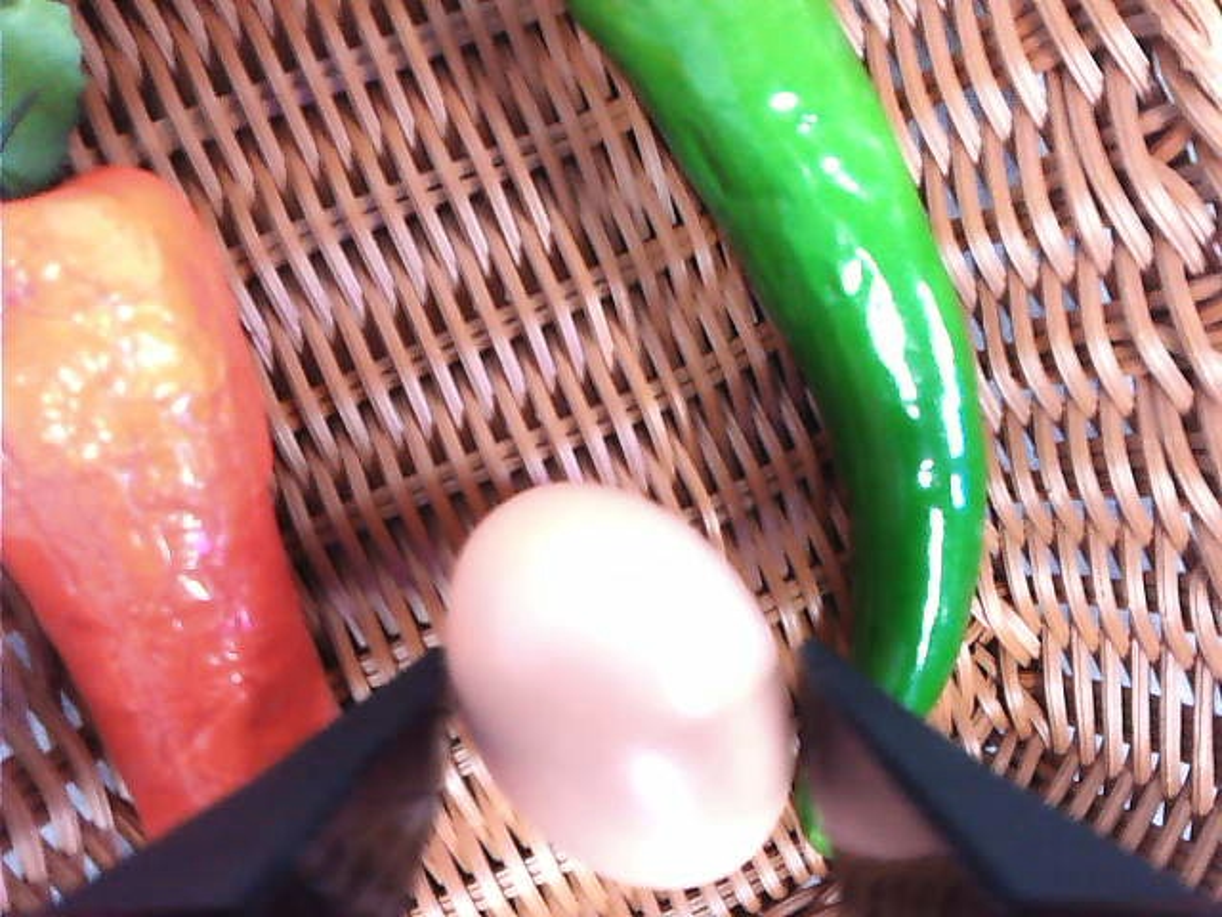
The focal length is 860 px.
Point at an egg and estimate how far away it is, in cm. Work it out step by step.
Location: (621, 692)
Endpoints: (525, 492), (718, 878)
Apparent span = sqrt((718 - 525)^2 + (878 - 492)^2) = 432 px
Physical span ≈ 5.2 cm
Depth = focal length * physical span / apparent span = 860 * 5.2 / 432 = 10.4 cm
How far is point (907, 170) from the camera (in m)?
0.121
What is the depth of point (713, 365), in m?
0.149
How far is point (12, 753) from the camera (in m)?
0.113
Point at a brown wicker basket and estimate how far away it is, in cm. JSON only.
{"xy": [489, 287], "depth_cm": 14.4}
